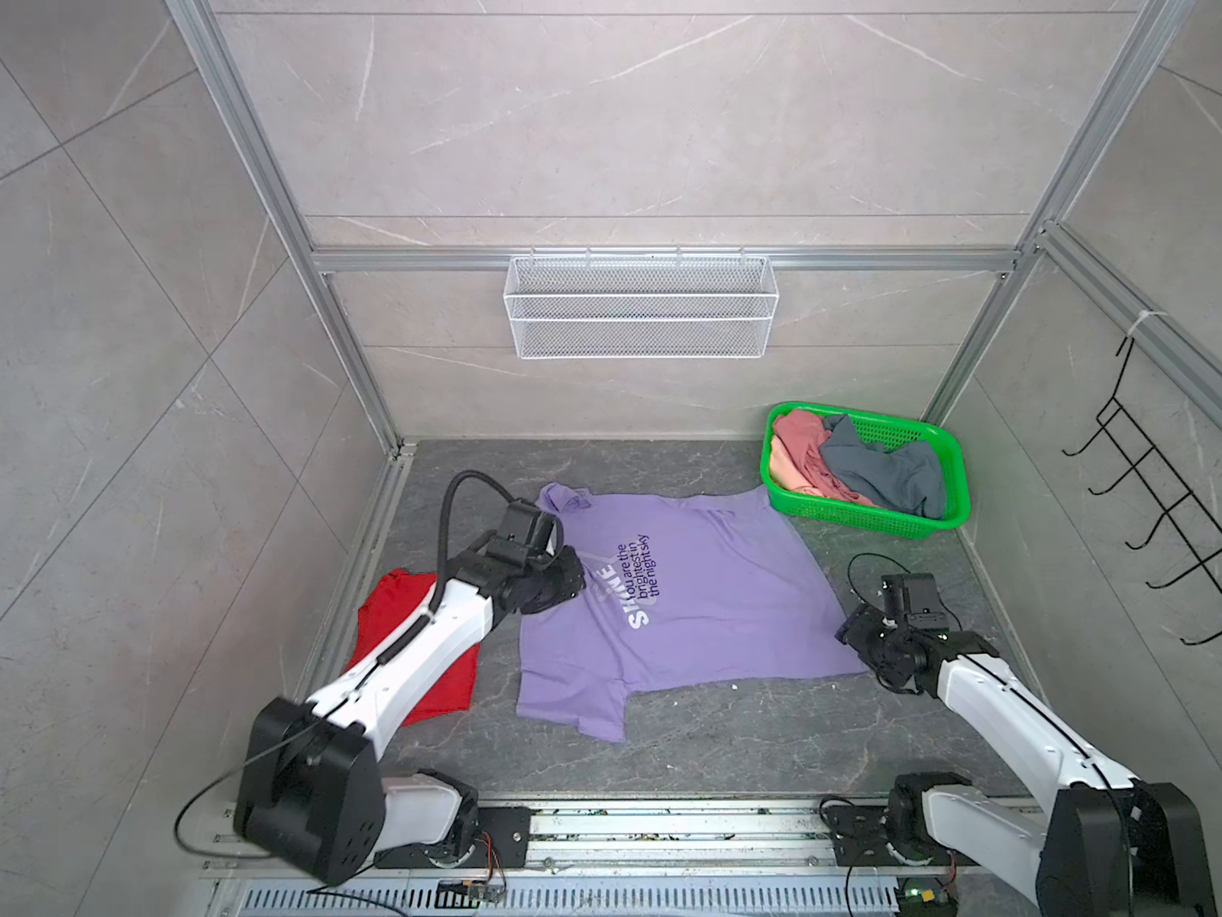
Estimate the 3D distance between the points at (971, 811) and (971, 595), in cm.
50.8
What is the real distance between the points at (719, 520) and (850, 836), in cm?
53.5
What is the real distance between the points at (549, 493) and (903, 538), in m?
0.680
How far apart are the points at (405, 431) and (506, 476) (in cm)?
27.4
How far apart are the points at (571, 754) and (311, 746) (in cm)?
44.9
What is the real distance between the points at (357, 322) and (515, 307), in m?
0.350
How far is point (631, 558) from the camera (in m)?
1.038
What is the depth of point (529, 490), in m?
1.140
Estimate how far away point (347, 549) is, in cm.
109.1
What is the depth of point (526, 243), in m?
0.922
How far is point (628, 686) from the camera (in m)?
0.871
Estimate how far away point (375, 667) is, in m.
0.461
